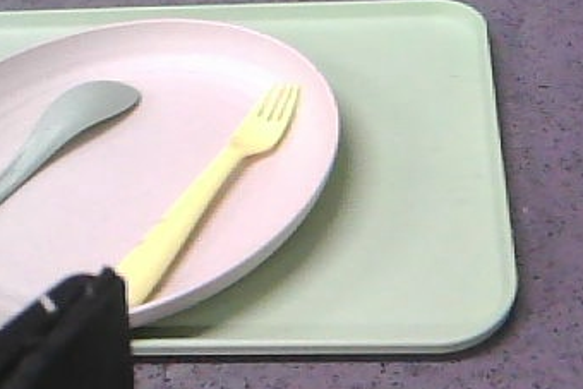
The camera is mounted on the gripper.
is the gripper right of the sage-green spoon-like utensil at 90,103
Yes
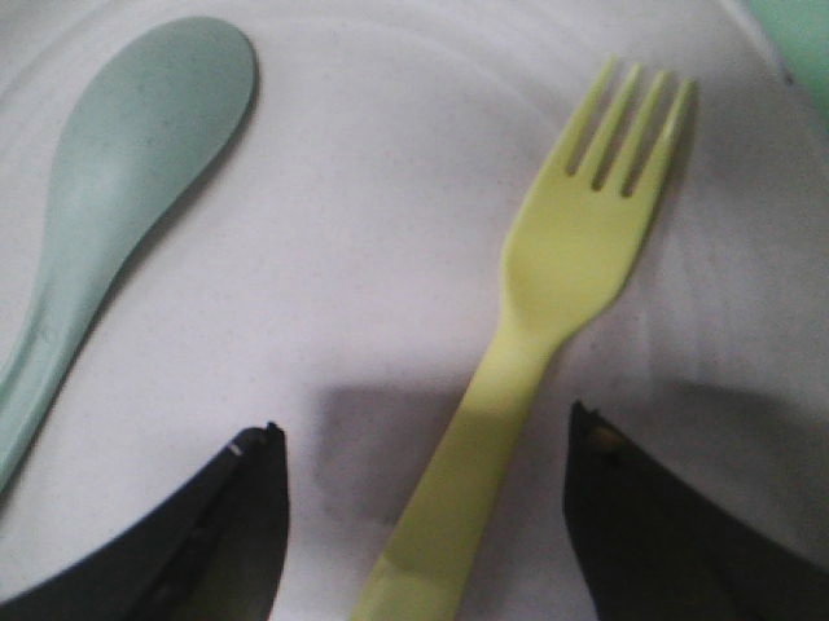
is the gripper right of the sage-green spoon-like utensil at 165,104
Yes
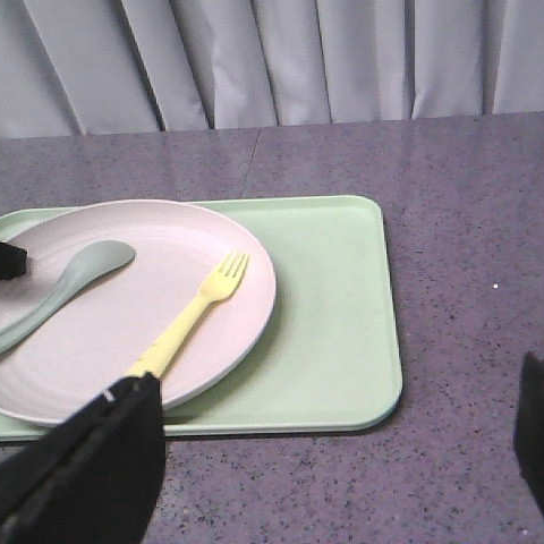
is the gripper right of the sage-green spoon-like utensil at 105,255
Yes
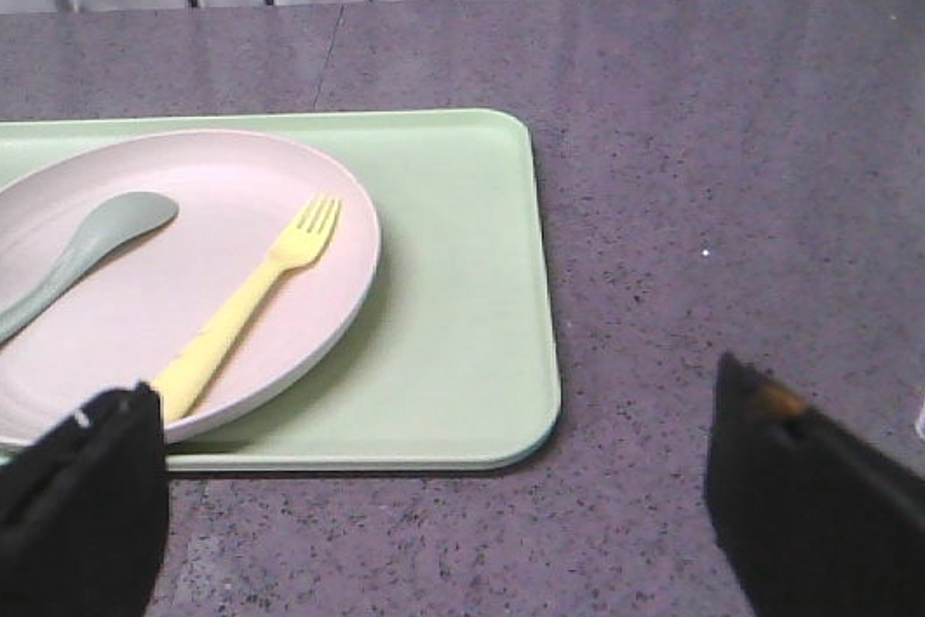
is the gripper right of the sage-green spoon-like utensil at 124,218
Yes
